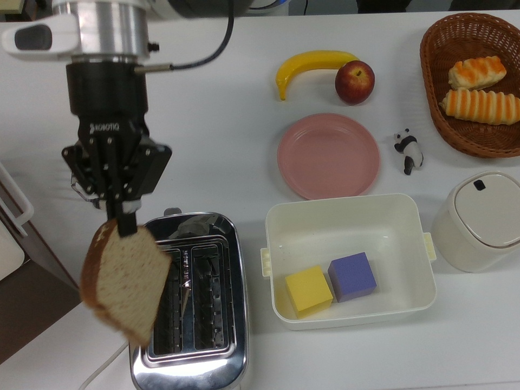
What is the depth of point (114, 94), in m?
0.460
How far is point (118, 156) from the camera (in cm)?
48.2
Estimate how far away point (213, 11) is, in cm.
52.2
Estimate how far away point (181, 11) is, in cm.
53.3
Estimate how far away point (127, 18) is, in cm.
45.5
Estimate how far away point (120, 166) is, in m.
0.490
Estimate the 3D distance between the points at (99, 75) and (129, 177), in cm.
10.9
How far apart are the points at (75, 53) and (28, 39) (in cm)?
4.1
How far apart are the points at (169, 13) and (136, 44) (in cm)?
9.5
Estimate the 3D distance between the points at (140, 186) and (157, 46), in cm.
14.7
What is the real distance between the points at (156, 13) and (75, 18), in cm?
12.0
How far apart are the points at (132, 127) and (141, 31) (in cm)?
9.4
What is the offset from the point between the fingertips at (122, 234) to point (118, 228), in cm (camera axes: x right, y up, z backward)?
0.2, 0.7, 1.5
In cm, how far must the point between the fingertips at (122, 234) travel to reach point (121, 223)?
2.0
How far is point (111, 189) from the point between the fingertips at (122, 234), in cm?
4.8
